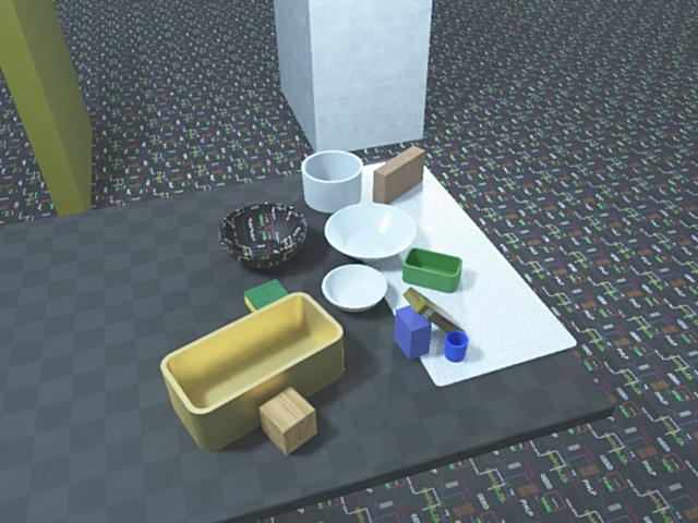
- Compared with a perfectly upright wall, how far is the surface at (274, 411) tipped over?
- 89 degrees.
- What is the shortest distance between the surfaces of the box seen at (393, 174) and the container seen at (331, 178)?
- 2.3 cm.
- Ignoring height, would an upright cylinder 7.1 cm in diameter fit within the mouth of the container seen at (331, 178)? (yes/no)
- Yes.
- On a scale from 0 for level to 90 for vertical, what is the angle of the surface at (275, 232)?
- 42 degrees.
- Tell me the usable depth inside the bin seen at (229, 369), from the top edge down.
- 7.9 cm.
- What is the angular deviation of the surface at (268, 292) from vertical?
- 90 degrees.
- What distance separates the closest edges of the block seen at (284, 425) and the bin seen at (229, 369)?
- 0.6 cm.
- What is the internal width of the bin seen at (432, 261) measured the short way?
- 5.0 cm.
